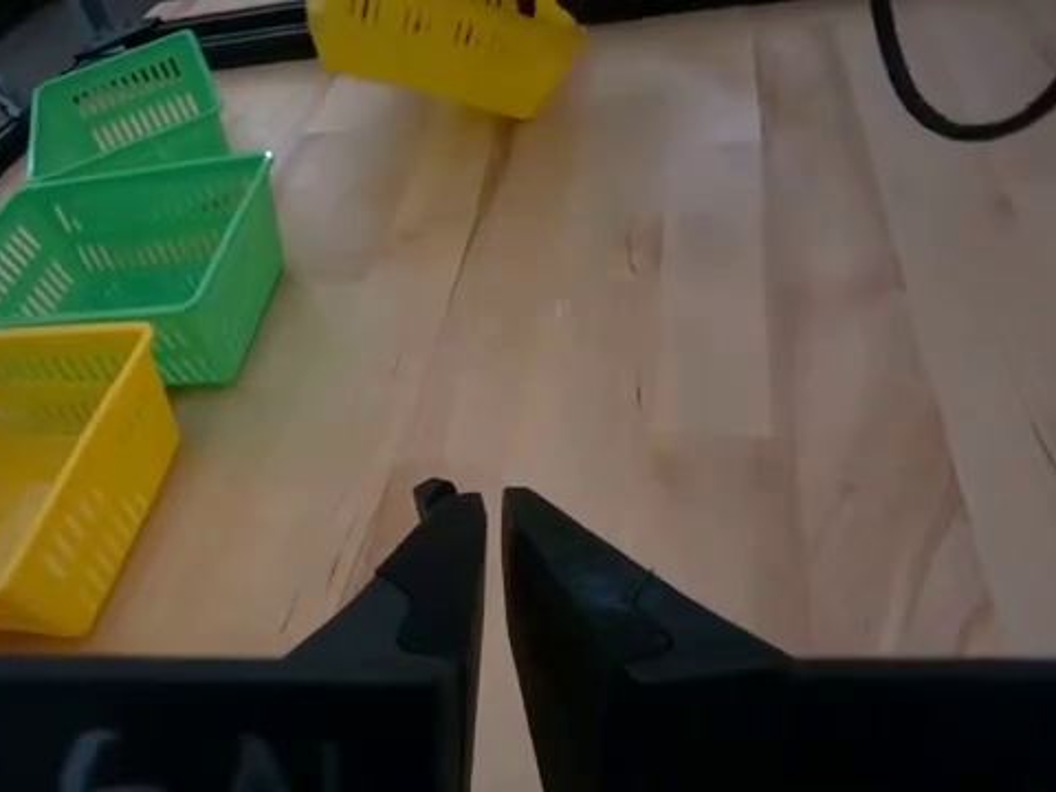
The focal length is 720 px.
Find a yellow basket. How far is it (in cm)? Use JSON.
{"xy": [454, 47], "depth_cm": 40.0}
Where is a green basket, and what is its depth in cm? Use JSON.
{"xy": [146, 245], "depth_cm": 38.5}
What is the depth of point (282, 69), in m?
0.567
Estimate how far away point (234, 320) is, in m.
0.324
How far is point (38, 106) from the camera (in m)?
0.448
